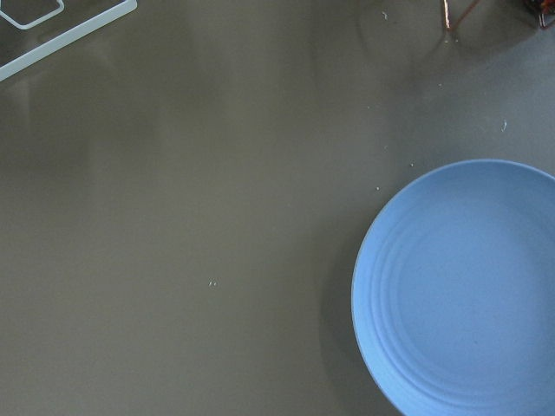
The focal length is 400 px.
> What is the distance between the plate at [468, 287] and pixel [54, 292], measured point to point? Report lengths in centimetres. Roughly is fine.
36 centimetres.
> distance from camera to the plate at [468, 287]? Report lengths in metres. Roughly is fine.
0.35 metres.
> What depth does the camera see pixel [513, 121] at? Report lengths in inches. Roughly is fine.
14 inches.
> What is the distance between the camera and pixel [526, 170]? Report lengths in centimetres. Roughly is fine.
33 centimetres.
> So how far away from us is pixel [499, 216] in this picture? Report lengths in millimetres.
354 millimetres.
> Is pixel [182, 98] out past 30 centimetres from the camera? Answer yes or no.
Yes.
